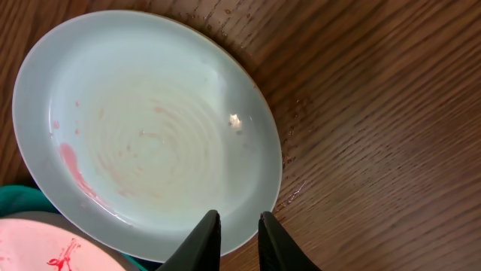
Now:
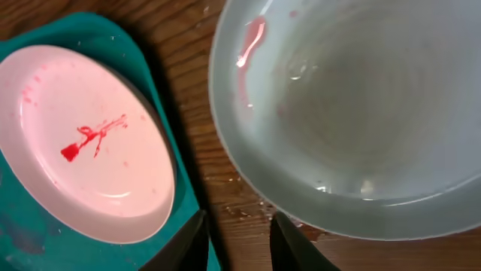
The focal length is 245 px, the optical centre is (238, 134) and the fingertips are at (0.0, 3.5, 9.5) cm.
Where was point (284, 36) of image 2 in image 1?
[84, 146]
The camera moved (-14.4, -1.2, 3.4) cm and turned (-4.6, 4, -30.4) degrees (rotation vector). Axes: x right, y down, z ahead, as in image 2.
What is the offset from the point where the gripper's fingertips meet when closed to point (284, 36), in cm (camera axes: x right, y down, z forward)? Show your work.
In image 1: (84, 146)
Lens distortion: small
Without the rotation = (84, 146) rotated by (4.6, -4, 30.4) degrees = (79, 38)
Disparity in x = 79 - 284 = -205 px
Pixels from centre = 79 - 238 = -159 px
Depth = (focal length * move right - pixels from centre * move ahead) / disparity = (245 * (-14.4) - (-159) * 3.4) / (-205) = (-3528 - (-540.6)) / (-205) = -2987.4 / (-205) = 14.6 cm
Right of the camera = (x - centre x) * depth / focal length = (284 - 238) * 14.6 / 245 = 2.7 cm
Down from the camera = (y - centre y) * depth / focal length = (36 - 134) * 14.6 / 245 = -5.8 cm
From the fingertips = (right, down, depth) - fingertips = (2.7, -5.8, 14.6) - (0.0, 3.5, 9.5) = (2.7, -9.3, 5.1) cm
Between the fingers? no
